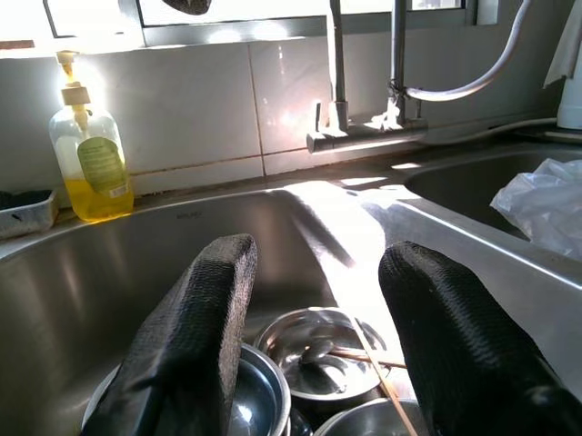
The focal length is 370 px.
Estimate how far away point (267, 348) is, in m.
0.43
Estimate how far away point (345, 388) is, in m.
0.40
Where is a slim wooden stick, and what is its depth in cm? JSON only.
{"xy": [386, 386], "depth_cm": 37.1}
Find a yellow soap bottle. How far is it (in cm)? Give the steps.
Position in the image: (84, 132)
Edge pixels: (59, 52), (110, 218)
Apparent size = sqrt((110 - 59)^2 + (218 - 52)^2) = 174 px
Physical size: about 18.6 cm
Distance = focal length * physical size / apparent size = 370 * 18.6 / 174 = 39.6 cm
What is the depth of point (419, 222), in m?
0.37
